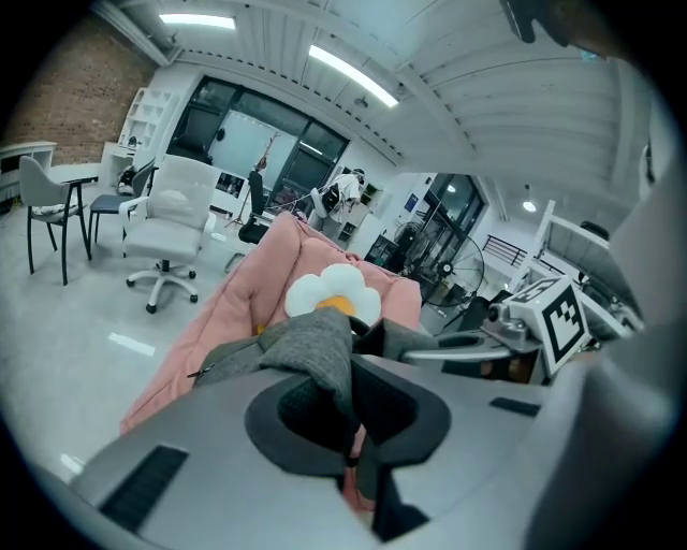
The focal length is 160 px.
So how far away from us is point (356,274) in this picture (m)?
0.55 metres from the camera.
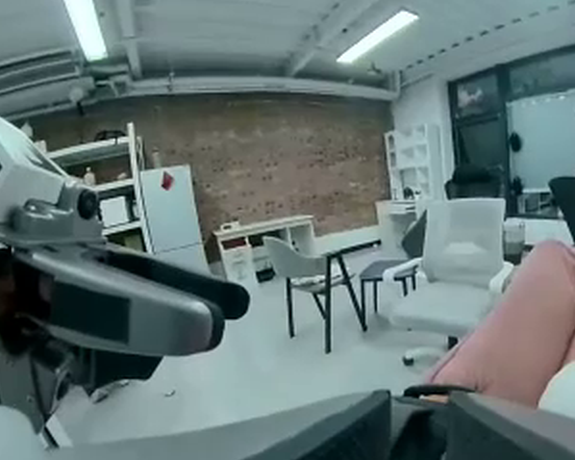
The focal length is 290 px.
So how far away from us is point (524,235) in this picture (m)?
2.67 metres from the camera.
